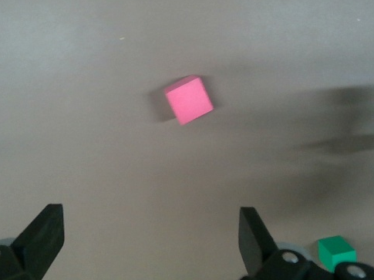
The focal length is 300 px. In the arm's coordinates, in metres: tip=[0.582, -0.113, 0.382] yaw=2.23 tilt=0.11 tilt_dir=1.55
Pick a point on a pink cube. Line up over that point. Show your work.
Pink cube: at (189, 100)
Spot straight below the gripper: (147, 112)
Error right in the picture ≈ 0.068 m
Error up in the picture ≈ 0.027 m
Picture right, in the arm's axes = (cos(yaw), sin(yaw)) = (cos(2.23), sin(2.23)) = (-0.612, 0.790)
Picture up, in the arm's axes = (-sin(yaw), cos(yaw)) = (-0.790, -0.612)
Move = error right × picture right + error up × picture up = 0.068 × (-0.612, 0.790) + 0.027 × (-0.790, -0.612) = (-0.063, 0.037) m
Target = tip + move = (0.582, -0.113) + (-0.063, 0.037) = (0.519, -0.076) m
Length of the move = √((-0.063)² + 0.037²) = 0.073 m
Lined up before moving (within 0.02 m)? 0.073 ≥ 0.02, so no
